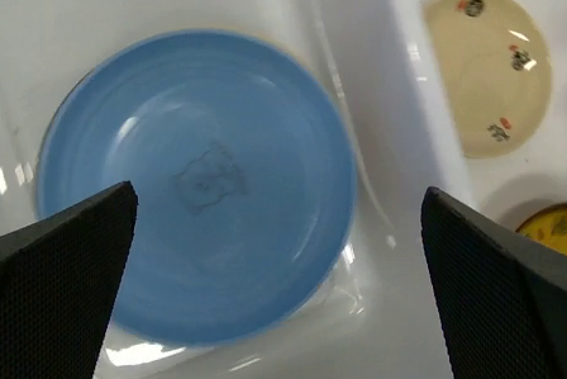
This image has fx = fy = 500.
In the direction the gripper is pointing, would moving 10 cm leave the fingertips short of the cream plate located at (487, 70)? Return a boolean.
True
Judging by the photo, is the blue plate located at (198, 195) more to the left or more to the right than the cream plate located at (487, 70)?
Left.
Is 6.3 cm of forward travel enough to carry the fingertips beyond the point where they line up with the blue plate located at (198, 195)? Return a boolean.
False
